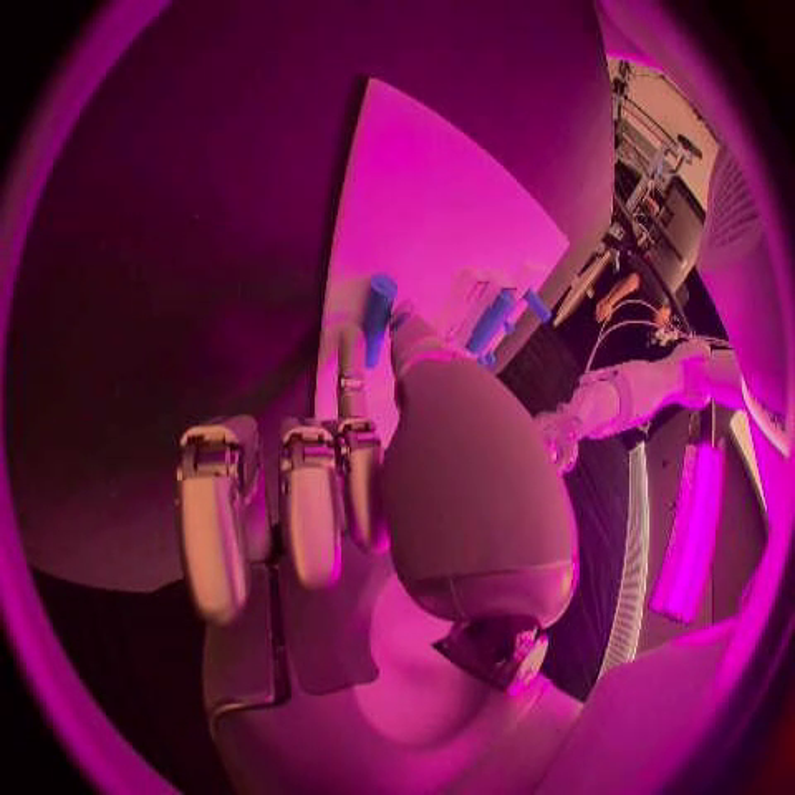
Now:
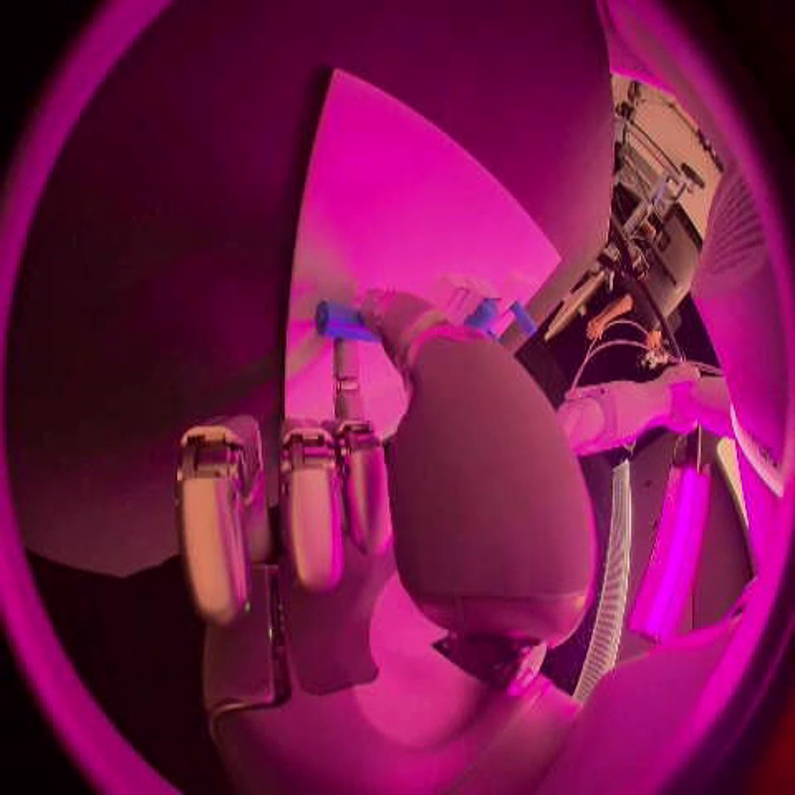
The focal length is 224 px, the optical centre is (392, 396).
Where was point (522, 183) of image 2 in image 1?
[531, 175]
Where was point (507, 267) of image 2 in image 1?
[520, 258]
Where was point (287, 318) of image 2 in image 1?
[320, 325]
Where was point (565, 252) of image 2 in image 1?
[573, 237]
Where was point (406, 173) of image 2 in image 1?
[431, 176]
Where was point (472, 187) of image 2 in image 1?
[488, 185]
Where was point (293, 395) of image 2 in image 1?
[321, 401]
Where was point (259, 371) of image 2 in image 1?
[291, 380]
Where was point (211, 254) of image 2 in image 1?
[246, 264]
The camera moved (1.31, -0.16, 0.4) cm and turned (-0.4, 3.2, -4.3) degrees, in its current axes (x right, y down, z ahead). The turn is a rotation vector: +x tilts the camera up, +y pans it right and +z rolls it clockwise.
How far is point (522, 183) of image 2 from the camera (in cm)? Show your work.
In image 1: (531, 175)
Lens distortion: too large to triangulate
Estimated depth ≈ 11.8 cm
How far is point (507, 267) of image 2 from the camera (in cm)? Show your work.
In image 1: (520, 258)
Lens distortion: too large to triangulate
Estimated depth ≈ 19.5 cm
